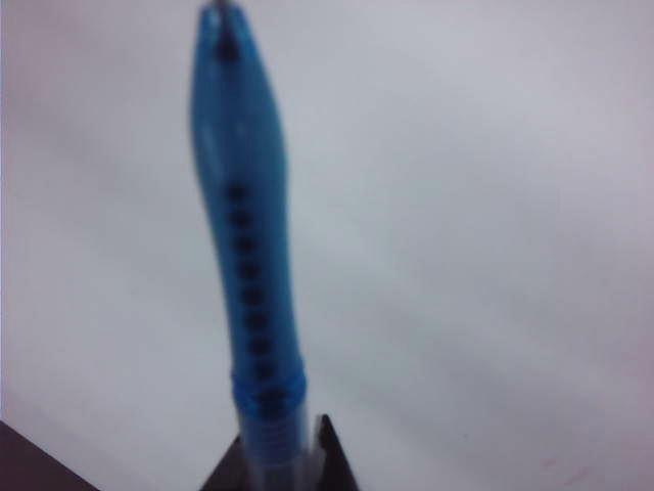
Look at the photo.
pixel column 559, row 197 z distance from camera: 20.1cm
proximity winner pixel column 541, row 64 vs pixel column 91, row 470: Pixel column 541, row 64
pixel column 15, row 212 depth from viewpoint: 25.6cm
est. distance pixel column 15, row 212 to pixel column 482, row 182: 24.6cm
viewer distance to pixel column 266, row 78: 22.1cm
